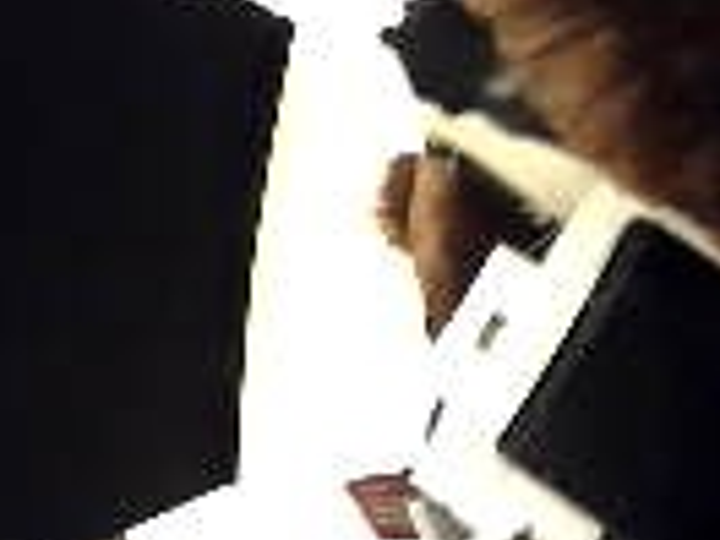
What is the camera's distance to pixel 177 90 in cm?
15.9

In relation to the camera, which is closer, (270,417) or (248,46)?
(248,46)

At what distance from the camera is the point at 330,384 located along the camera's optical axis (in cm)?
18.6

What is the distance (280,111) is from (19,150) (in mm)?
121

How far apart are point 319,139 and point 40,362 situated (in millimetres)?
150

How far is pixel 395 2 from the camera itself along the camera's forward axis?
0.162 meters

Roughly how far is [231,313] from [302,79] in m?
0.122

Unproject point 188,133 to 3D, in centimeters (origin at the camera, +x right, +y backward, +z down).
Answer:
(-7.3, -16.9, -6.0)

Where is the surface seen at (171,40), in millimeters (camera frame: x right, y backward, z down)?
(-75, -151, -96)

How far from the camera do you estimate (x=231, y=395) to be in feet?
0.717

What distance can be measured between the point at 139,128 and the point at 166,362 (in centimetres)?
10.5

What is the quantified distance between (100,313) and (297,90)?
0.444 feet

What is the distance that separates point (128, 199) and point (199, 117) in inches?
1.84

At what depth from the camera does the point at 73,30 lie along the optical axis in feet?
0.390

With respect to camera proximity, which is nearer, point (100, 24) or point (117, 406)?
point (100, 24)

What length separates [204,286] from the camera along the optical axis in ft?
0.630

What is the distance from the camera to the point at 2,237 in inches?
4.55

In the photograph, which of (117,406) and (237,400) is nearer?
(117,406)

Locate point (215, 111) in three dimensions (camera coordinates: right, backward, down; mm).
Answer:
(-63, -176, -72)

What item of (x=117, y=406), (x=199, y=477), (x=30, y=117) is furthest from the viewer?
(x=199, y=477)

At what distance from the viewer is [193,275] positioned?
186 millimetres

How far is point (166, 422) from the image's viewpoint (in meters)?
0.185

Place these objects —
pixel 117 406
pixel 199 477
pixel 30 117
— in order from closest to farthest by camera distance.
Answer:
pixel 30 117 → pixel 117 406 → pixel 199 477
